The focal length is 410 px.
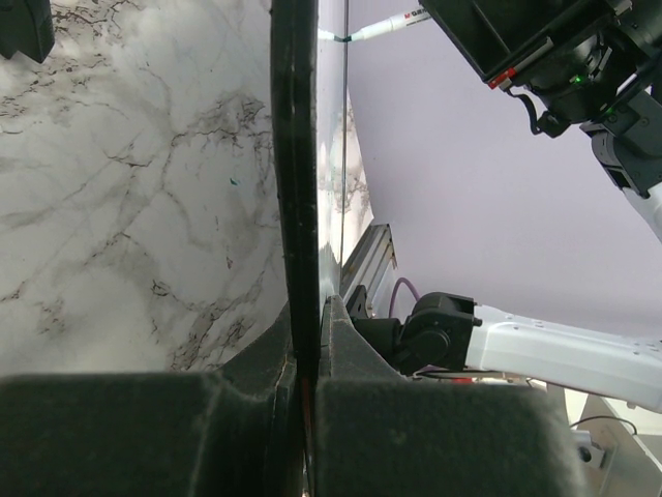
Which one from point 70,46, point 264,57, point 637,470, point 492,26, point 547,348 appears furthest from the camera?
point 637,470

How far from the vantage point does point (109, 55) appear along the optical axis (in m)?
0.205

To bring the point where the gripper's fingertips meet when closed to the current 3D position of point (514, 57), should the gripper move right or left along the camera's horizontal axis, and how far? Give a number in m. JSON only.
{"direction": "right", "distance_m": 0.135}

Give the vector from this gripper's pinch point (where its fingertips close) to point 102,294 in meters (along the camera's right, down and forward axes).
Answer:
(-0.103, 0.001, 0.041)

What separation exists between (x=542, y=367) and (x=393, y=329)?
0.503ft

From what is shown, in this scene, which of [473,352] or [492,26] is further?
[473,352]

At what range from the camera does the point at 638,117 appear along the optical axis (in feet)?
1.062

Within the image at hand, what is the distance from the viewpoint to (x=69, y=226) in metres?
0.177

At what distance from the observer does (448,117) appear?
64.6 centimetres

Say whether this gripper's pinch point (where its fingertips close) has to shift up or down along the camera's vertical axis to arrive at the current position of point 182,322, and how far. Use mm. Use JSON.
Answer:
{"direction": "down", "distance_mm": 22}

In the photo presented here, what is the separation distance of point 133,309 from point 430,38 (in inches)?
23.16

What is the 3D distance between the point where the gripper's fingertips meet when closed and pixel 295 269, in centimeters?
7.7

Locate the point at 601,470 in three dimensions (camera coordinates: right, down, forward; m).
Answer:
(0.479, 0.388, 0.717)

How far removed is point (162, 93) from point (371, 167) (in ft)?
1.667

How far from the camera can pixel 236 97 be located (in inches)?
12.40

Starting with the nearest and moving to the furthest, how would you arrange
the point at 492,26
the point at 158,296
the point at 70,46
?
the point at 70,46, the point at 158,296, the point at 492,26

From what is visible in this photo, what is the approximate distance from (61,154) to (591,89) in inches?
14.66

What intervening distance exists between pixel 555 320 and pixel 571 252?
139 millimetres

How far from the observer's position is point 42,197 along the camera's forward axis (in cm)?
16.7

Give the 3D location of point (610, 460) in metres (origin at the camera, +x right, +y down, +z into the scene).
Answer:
(0.485, 0.361, 0.701)

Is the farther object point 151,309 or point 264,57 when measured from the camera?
point 264,57

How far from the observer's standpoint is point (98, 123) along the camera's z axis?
0.642 ft

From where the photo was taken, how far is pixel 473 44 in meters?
0.286

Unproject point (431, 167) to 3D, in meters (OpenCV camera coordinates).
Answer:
(0.166, -0.146, 0.686)

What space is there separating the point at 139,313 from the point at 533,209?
0.641 metres

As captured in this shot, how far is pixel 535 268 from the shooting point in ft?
2.331

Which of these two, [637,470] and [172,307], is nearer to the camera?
[172,307]
